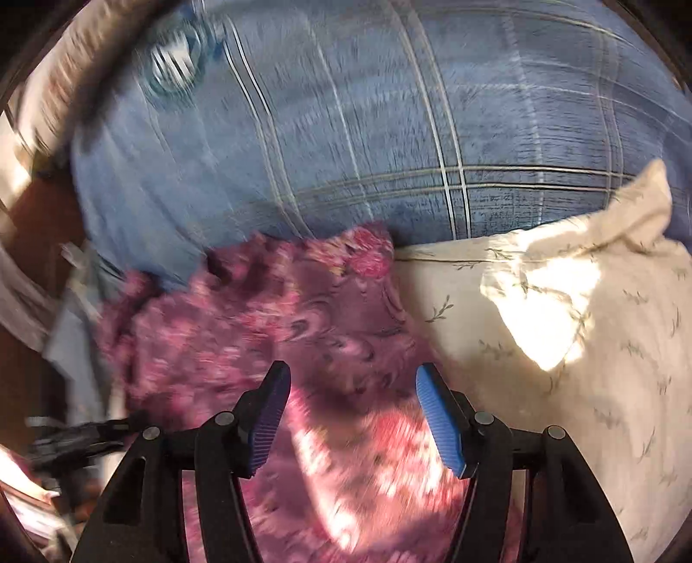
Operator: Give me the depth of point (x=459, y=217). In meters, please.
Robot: Approximately 0.209 m.
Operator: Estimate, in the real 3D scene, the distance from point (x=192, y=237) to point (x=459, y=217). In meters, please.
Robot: Approximately 0.307 m.
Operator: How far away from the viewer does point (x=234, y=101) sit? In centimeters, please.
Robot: Approximately 18.4 cm.
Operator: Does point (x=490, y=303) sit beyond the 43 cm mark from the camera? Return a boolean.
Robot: False
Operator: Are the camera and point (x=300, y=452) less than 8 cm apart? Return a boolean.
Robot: False
